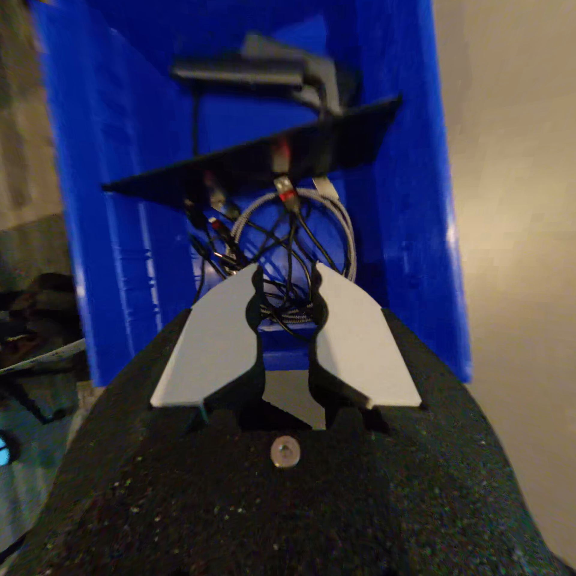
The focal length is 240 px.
**Question:** Which is further into the scene, pixel 337,548 or pixel 313,4?
**Answer:** Pixel 313,4 sits farther back.

**Question:** Which one is closer to the lens, pixel 246,394 or pixel 234,108, in this image?
**Answer:** It looks like pixel 246,394 is nearer.

**Question:** Report the depth value at pixel 1,26. (Unit: centimeters)
**Answer:** 136.8 cm from the camera.

**Question:** 10 cm — is pixel 503,400 closer than that to the camera?
**Answer:** no

**Question:** Check whether the distance from the camera to pixel 108,57 is below 7.7 cm.
**Answer:** no

**Question:** dist pixel 313,4 to pixel 1,26? (Unit: centimeters)
**Answer:** Somewhere around 238.1 cm.

**Question:** In three-dimensional space, how far apart are pixel 108,57 and pixel 503,400? (Unit: centimeters)
**Answer:** My estimate is 40.5 cm.

